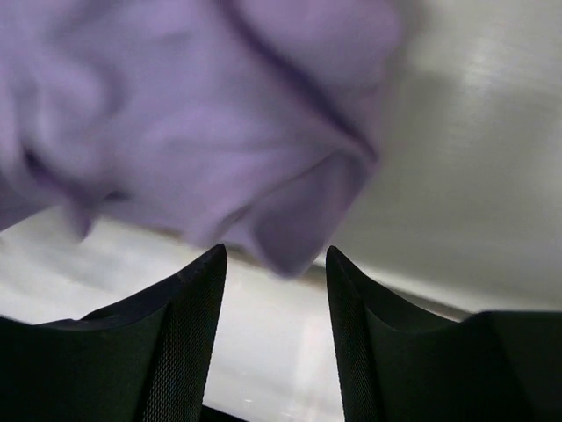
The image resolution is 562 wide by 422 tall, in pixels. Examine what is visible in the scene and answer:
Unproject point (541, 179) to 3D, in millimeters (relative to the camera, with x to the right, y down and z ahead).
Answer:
(84, -10, 114)

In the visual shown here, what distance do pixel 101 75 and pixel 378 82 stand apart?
0.096 meters

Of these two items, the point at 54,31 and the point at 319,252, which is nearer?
the point at 54,31

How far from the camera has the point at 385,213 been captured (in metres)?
0.146

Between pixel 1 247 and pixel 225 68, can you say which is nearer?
pixel 225 68

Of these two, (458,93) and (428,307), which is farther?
(428,307)

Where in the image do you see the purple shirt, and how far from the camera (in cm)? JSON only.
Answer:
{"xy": [219, 132], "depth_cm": 12.5}

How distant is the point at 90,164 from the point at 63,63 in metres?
0.049

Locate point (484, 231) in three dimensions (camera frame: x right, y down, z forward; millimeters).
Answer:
(79, 9, 138)

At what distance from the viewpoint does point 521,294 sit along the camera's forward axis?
159 mm

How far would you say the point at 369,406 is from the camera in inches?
2.94

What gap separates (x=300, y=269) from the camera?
172mm

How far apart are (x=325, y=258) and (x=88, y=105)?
12.7 centimetres

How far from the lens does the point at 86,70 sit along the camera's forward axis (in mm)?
121

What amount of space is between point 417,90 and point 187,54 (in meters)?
0.072

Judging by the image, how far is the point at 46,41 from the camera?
11.4cm

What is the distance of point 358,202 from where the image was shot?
14.7 centimetres

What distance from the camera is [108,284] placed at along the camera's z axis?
0.302 metres
